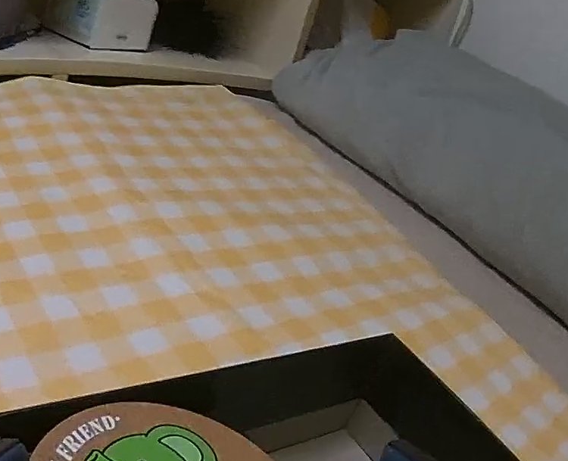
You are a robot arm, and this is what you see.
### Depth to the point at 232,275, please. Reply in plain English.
Relative to the camera, the point at 232,275 sits at a depth of 385 millimeters.

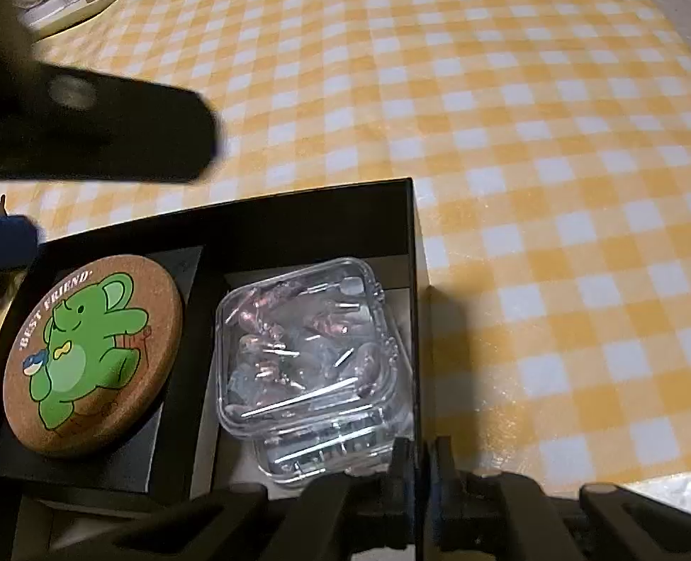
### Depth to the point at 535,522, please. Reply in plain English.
Relative to the camera, the point at 535,522 sits at a depth of 67 millimeters.

